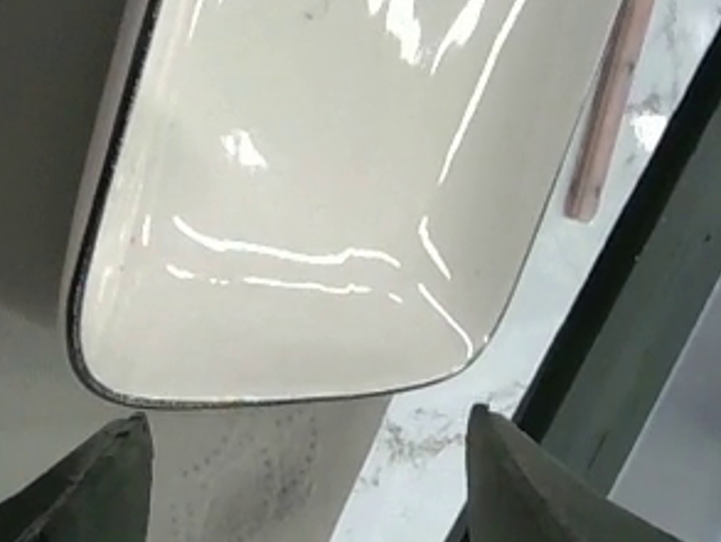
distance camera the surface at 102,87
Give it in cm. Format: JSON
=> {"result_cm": 17.6}
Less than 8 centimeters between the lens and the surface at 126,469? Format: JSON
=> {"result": false}
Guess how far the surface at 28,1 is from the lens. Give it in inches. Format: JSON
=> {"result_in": 6.3}
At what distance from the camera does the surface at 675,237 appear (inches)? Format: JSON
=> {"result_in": 18.3}
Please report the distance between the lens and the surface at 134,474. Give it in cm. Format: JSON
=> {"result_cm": 13.0}
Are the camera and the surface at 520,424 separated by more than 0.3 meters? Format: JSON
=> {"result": true}
